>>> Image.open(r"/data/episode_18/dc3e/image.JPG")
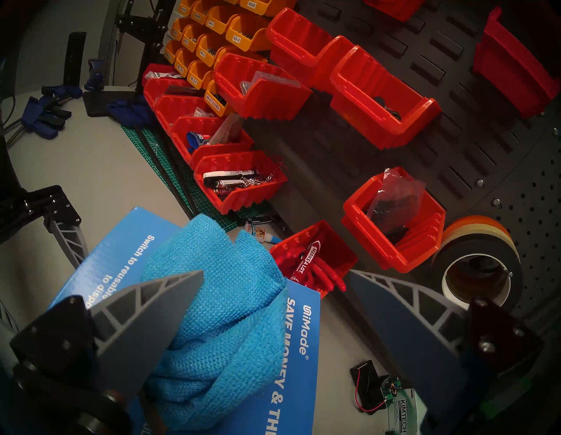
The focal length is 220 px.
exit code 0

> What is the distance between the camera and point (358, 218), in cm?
24.4
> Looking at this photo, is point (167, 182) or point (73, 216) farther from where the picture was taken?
point (167, 182)
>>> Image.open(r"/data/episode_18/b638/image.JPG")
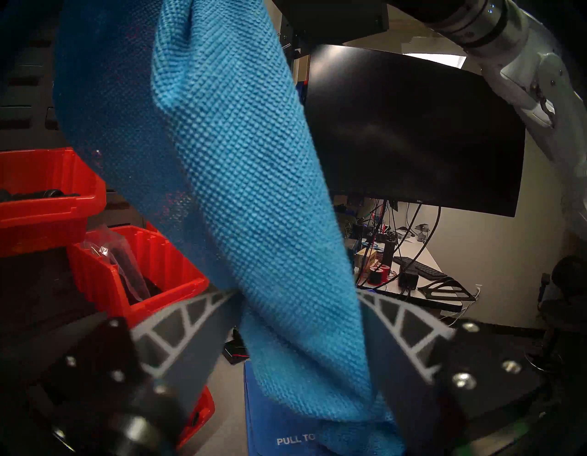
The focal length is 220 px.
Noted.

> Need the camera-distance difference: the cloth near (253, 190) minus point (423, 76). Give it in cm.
-38.9
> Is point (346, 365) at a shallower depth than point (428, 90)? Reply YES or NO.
YES.
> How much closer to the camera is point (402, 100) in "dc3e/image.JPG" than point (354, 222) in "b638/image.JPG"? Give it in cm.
111.9
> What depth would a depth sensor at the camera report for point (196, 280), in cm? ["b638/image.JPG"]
24.7
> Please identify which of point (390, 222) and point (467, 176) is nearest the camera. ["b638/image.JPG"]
point (467, 176)
